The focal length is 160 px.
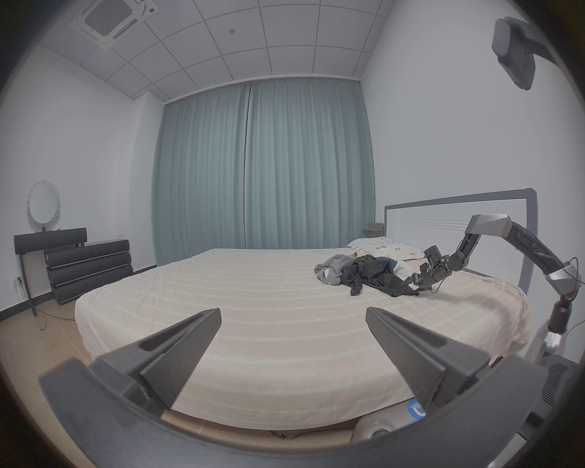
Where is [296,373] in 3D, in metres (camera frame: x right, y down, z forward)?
(0.010, 0.295, 0.267)

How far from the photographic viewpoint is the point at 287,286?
719 mm

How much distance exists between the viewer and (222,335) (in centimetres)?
36.8

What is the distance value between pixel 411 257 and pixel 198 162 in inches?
105.37

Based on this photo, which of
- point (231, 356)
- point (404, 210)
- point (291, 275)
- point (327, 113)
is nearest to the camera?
point (231, 356)

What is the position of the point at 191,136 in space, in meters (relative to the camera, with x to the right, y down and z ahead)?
(-1.510, -1.456, 1.895)

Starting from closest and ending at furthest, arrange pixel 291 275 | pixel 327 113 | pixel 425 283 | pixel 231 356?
pixel 231 356 < pixel 425 283 < pixel 291 275 < pixel 327 113

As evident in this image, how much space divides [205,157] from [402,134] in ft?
7.83

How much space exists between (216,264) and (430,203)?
64.45 inches

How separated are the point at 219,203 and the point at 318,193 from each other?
128.8 cm

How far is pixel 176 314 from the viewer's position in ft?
1.41

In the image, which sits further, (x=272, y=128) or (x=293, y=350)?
(x=272, y=128)

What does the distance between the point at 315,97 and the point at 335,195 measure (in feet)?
4.85

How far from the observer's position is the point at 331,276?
0.73 metres

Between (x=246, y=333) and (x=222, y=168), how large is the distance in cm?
207.3

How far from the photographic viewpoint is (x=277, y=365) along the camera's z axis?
28.6 cm

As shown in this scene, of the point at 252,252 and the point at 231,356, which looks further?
the point at 252,252

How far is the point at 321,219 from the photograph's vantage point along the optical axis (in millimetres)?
1940

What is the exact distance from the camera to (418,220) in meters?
1.07

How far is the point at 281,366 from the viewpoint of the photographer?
285mm

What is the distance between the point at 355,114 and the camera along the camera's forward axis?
1805 mm

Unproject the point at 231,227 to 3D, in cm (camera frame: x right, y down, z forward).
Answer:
(-78.0, -8.1, 197.7)

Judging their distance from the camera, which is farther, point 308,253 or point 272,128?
point 272,128
